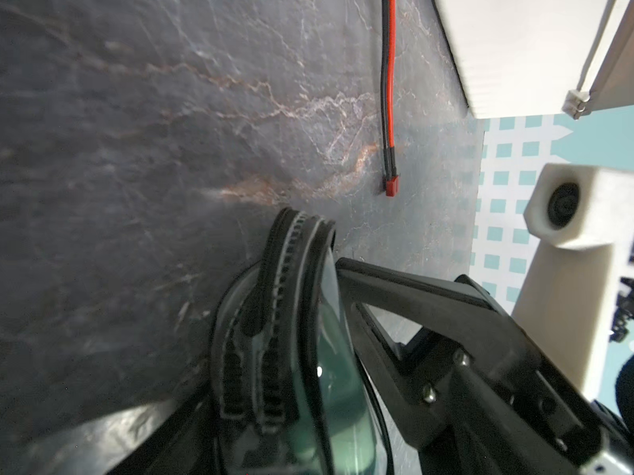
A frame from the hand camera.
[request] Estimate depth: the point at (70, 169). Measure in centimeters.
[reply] 6.3 cm
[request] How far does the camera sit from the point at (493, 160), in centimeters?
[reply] 58.1 cm
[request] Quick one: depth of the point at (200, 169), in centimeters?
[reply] 8.5 cm
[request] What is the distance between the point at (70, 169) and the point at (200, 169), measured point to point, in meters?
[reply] 0.029 m
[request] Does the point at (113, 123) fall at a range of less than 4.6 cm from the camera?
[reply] No
